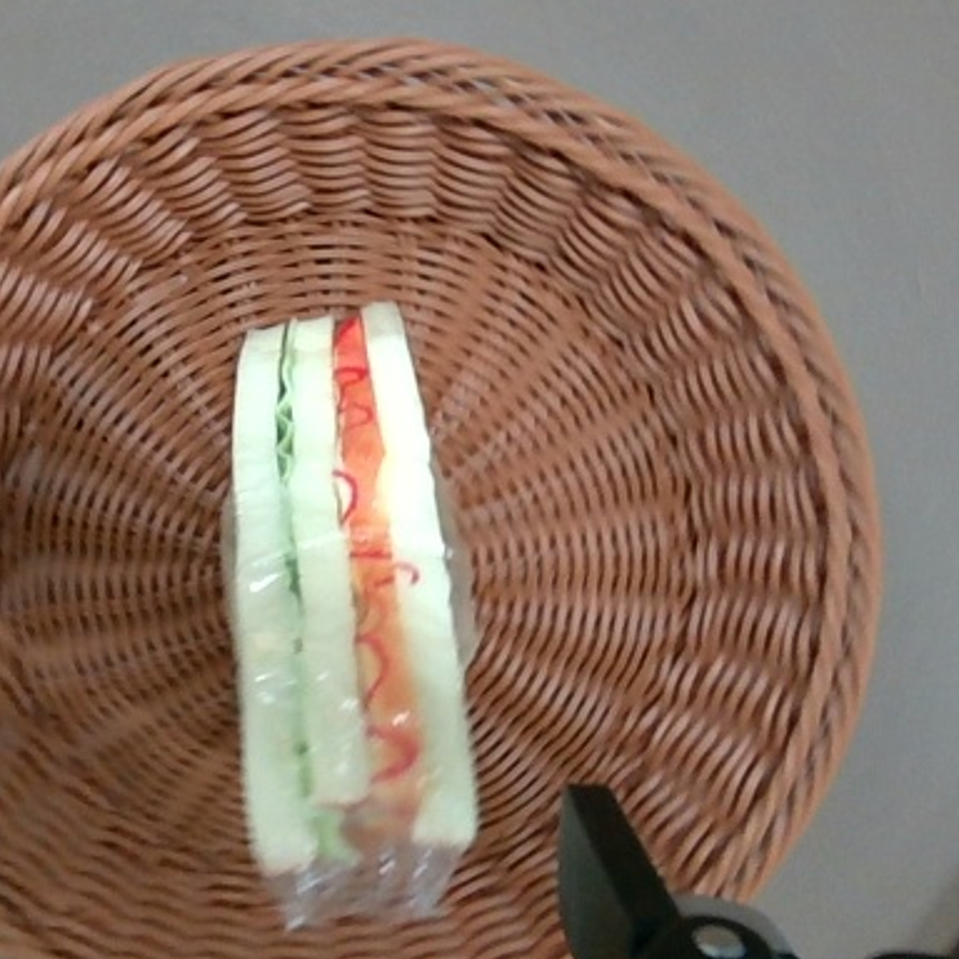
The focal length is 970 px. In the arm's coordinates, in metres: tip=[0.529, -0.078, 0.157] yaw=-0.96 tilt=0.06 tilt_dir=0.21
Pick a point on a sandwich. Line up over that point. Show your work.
Sandwich: at (348, 600)
Going straight down, the gripper lands at: (291, 710)
Offset right in the picture ≈ 0.013 m
Offset up in the picture ≈ 0.019 m
Picture right, in the arm's axes = (cos(yaw), sin(yaw)) = (cos(-0.96), sin(-0.96)) = (0.574, -0.819)
Picture up, in the arm's axes = (-sin(yaw), cos(yaw)) = (0.819, 0.574)
Move = offset right * picture right + offset up * picture up = 0.013 * (0.574, -0.819) + 0.019 * (0.819, 0.574) = (0.023, 0.000) m
New position = tip + move = (0.529, -0.078) + (0.023, 0.000) = (0.552, -0.078) m
Distance to move = sqrt(0.023^2 + 0.000^2) = 0.023 m
Lined up before moving (within 0.02 m)? 0.023 >= 0.02, so no
